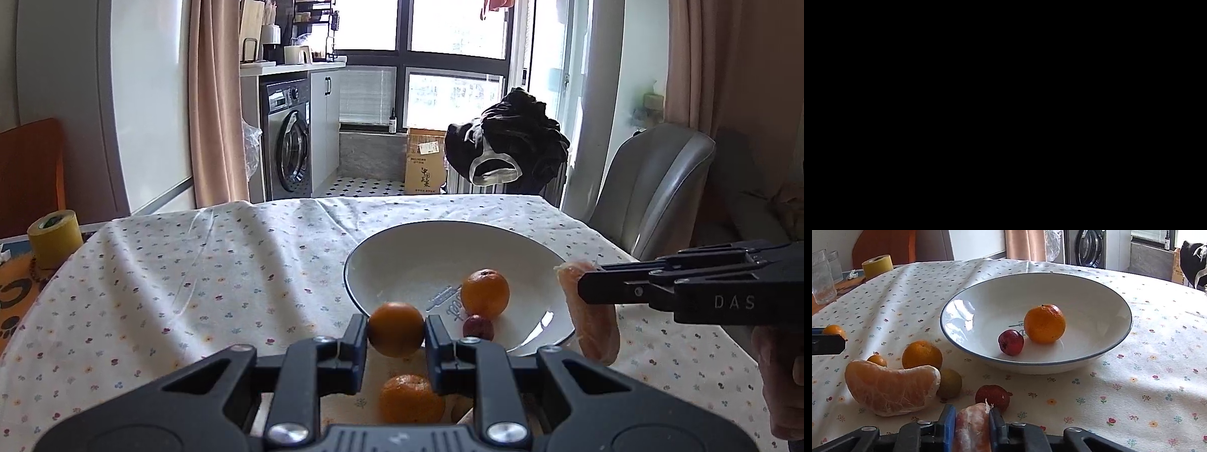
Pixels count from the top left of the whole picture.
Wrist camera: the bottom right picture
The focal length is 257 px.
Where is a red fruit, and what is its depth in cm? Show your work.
Pixel: (992, 393)
Endpoints: (977, 390), (1009, 403)
Span in the image = √((1009 − 977)² + (403 − 390)²) = 35 px
Physical span ≈ 2.7 cm
Depth = focal length × physical span / span in the image = 257 × 2.7 / 35 = 19.8 cm
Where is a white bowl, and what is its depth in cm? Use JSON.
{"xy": [1097, 294], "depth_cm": 28.6}
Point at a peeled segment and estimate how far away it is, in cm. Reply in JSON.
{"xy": [973, 439], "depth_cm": 11.7}
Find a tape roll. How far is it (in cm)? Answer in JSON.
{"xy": [877, 266], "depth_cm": 59.3}
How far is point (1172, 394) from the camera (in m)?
0.17
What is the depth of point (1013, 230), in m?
1.19
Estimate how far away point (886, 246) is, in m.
1.18
